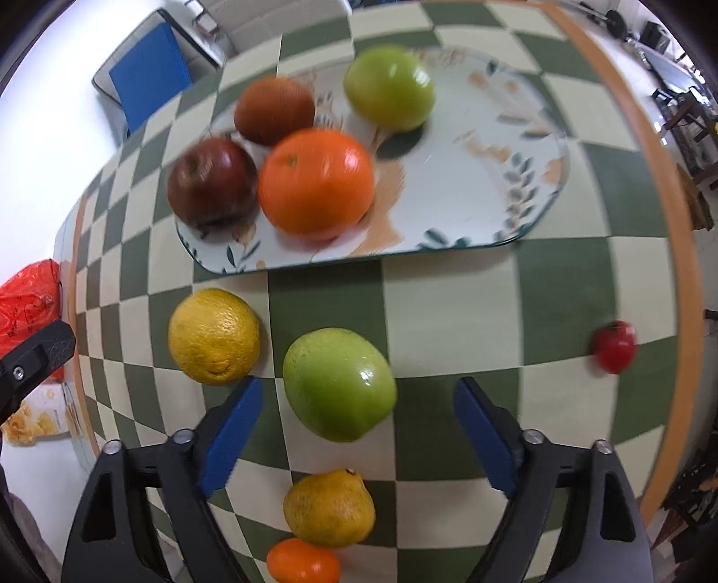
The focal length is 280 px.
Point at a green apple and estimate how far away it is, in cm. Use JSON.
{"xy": [340, 387], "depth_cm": 11.8}
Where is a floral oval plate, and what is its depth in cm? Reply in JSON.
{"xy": [472, 179], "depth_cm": 13.9}
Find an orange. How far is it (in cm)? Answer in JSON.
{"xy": [315, 189], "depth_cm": 11.7}
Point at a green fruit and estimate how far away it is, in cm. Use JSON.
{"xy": [387, 85], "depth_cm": 11.1}
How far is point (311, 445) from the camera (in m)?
0.171
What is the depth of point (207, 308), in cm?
13.7
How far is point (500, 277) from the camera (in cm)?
14.3
